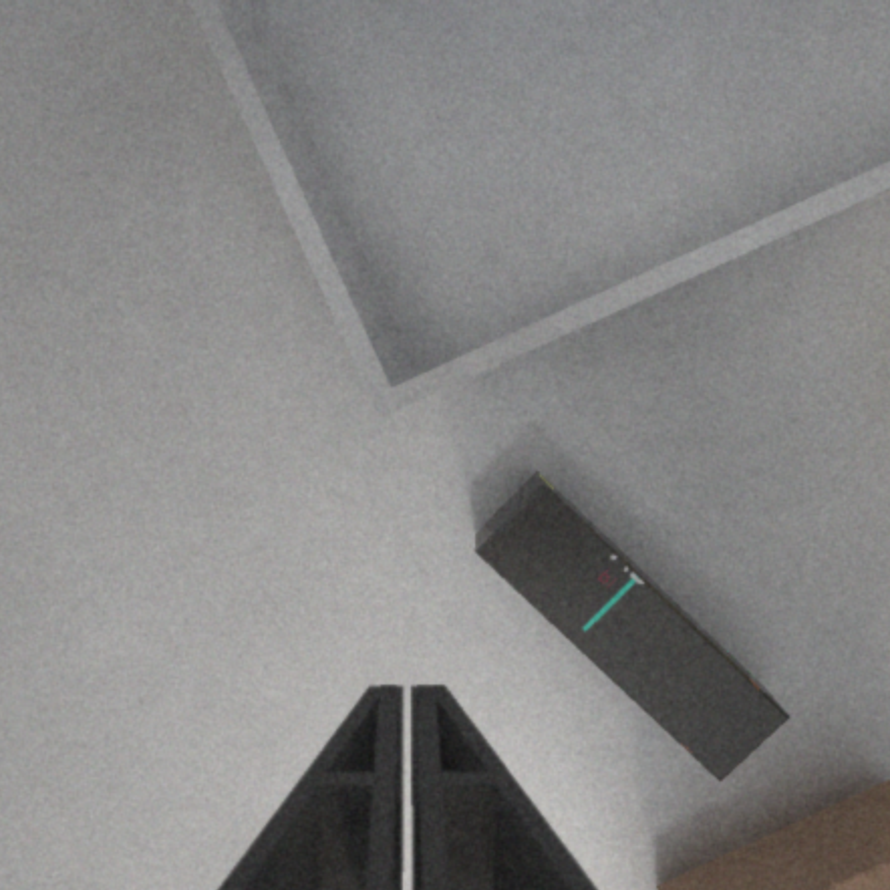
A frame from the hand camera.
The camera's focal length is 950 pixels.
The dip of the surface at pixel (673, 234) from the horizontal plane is 0°.
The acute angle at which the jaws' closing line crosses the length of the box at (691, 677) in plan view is 43°.
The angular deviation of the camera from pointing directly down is 6°.
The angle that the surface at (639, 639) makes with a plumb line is 90°.
